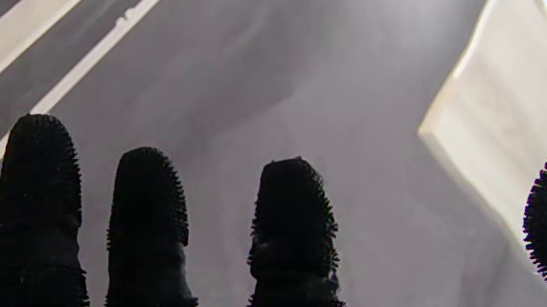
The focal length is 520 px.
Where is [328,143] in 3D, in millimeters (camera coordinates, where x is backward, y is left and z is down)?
(-762, -68, -13)

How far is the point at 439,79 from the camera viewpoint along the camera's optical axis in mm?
940

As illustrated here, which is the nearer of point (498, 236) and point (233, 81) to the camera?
point (233, 81)

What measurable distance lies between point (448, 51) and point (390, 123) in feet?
0.681

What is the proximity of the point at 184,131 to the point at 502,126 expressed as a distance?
0.645 meters

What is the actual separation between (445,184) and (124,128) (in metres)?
0.551

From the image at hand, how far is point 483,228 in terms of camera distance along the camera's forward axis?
94.9 cm

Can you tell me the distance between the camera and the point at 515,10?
1.126 metres

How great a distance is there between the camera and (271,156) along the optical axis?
69.4 cm

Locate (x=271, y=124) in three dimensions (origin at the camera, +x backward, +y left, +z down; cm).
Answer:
(-70.2, 0.7, -3.7)

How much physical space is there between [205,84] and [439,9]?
19.83 inches

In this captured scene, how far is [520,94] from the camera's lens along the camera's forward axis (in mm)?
1086

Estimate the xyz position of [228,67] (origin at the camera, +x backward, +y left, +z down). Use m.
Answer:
(-0.672, 0.060, -0.110)

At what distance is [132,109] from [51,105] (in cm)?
9.5

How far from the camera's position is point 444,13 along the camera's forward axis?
0.976 m

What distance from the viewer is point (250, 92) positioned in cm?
68.9

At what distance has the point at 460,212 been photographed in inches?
36.09

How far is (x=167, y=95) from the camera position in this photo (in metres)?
0.605

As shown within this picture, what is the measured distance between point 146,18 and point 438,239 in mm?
553
